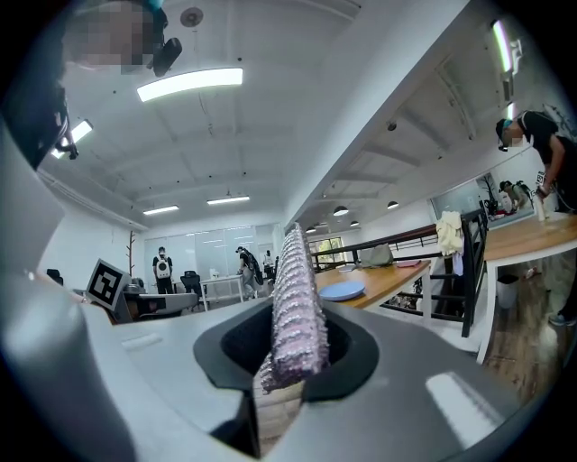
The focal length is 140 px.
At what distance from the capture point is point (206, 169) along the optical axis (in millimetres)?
3206

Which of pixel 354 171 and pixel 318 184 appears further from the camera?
pixel 354 171

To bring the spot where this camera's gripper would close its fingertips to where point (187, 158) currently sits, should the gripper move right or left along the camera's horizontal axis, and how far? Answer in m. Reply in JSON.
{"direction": "left", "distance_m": 2.495}

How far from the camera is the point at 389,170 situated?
4210mm

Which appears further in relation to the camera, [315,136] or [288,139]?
[288,139]

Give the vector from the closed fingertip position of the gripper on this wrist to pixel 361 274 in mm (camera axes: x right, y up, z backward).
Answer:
(568, -282, -855)

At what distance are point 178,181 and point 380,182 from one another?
7.16 metres

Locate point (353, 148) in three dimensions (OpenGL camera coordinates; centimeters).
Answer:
(77.9, 99.6, -139.3)

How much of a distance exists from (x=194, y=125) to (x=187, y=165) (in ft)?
4.08

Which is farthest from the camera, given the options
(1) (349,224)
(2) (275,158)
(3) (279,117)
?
(1) (349,224)

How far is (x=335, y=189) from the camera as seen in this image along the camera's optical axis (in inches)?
194.51

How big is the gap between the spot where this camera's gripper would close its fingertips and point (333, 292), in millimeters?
703

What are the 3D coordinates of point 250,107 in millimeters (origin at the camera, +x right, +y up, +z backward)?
(-719, 2314, -1978)

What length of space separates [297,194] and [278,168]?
1236mm

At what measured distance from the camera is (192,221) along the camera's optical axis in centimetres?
417.3

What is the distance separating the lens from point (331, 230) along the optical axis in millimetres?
6733

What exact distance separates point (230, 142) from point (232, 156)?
0.45 metres

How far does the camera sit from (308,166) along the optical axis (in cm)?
242.9

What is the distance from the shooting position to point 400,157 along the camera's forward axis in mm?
3463

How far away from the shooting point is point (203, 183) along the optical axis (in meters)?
3.62

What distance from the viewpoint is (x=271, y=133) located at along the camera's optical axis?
266.9 cm

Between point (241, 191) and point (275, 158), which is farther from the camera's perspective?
point (241, 191)

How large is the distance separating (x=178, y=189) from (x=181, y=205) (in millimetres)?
931

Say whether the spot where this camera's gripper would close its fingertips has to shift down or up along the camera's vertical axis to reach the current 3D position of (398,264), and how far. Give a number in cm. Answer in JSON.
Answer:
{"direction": "down", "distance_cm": 20.7}

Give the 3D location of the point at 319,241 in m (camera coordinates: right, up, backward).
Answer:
(1.529, -0.482, -6.637)

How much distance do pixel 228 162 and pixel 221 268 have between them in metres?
3.20

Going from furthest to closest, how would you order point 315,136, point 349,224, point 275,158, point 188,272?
point 349,224
point 275,158
point 188,272
point 315,136
